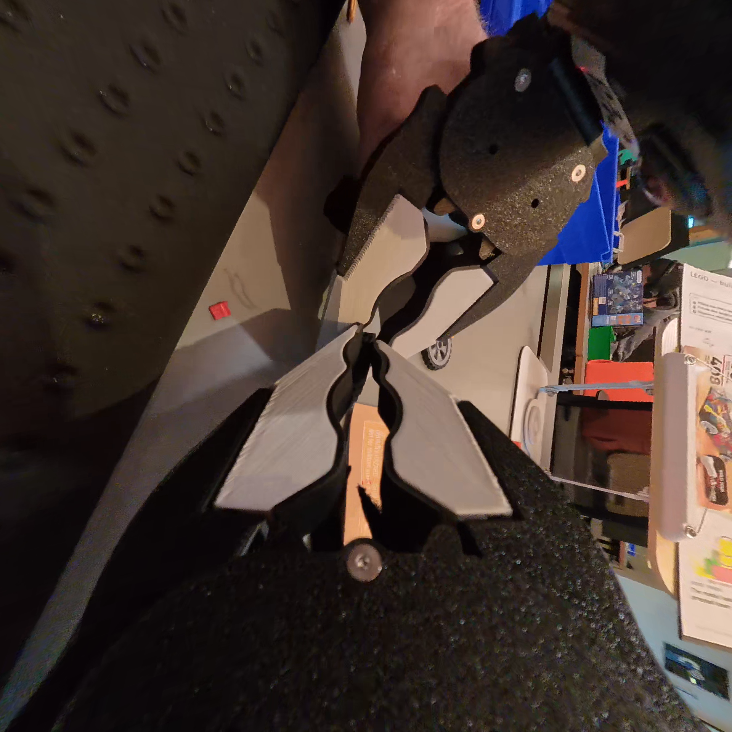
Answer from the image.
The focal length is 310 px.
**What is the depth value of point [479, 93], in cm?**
10.1 centimeters

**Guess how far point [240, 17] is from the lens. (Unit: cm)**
12.7 centimeters

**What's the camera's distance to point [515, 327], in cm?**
45.1 centimeters

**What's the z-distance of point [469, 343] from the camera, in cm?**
34.0 centimeters

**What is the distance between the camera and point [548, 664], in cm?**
4.1 centimeters

